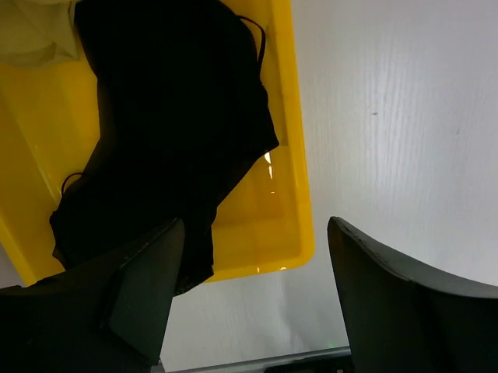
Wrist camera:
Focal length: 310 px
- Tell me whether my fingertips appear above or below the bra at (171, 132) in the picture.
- The fingertips appear below the bra at (171, 132) in the picture.
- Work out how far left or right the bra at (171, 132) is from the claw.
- 7.1 centimetres to the left.
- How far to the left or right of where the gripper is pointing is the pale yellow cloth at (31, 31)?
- That's 16.1 centimetres to the left.
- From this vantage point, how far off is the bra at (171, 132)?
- Somewhere near 25.7 centimetres.
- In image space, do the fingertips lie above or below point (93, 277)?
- In the frame, the fingertips are above point (93, 277).
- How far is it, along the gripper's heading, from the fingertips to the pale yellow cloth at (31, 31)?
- Close to 14.0 centimetres.
